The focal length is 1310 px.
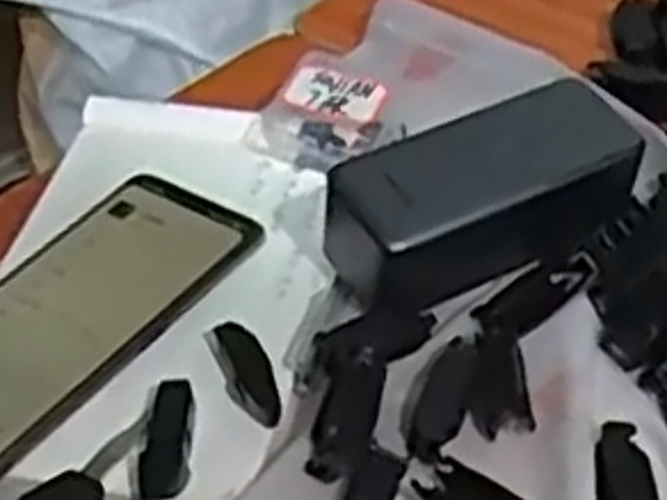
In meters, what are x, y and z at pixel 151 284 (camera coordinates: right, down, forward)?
(-0.075, 0.014, 0.541)

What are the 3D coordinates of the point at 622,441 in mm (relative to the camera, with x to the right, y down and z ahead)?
(103, 68, 467)

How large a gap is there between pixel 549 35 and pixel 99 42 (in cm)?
59.1

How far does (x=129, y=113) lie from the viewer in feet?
2.081

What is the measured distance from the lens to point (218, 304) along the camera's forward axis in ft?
1.777

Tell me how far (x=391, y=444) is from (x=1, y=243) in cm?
20.5

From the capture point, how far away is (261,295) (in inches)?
21.61

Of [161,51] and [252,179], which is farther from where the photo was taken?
[161,51]

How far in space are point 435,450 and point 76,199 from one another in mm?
212

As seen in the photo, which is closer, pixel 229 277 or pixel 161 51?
pixel 229 277

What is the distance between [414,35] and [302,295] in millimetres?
164

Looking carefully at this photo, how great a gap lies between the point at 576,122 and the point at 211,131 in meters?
0.176

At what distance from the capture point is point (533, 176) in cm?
53.3

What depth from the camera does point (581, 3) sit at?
0.720 m

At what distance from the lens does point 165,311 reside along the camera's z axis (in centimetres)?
53.5

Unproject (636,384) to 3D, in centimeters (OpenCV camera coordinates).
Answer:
(11.6, 5.2, 50.3)

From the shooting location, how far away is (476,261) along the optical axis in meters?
0.528

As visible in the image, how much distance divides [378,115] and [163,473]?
0.666ft

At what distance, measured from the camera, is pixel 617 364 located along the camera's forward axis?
50.9cm

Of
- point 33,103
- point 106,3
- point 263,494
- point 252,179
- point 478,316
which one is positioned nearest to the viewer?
point 263,494

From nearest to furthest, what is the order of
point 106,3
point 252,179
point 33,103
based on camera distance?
point 252,179, point 106,3, point 33,103

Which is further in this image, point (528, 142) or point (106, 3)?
point (106, 3)

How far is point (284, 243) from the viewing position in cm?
57.1
